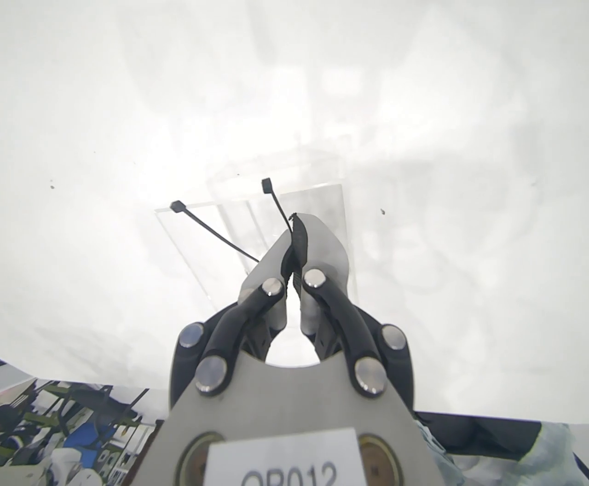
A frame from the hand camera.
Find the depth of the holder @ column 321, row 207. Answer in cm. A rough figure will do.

It's 13 cm away.

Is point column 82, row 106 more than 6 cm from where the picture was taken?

yes

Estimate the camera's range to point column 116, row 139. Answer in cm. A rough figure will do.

Approximately 12 cm.

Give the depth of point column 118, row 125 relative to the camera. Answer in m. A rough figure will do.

Looks like 0.12 m.

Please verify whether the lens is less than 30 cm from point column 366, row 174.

yes

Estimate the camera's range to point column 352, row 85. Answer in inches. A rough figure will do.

It's 4 in away.

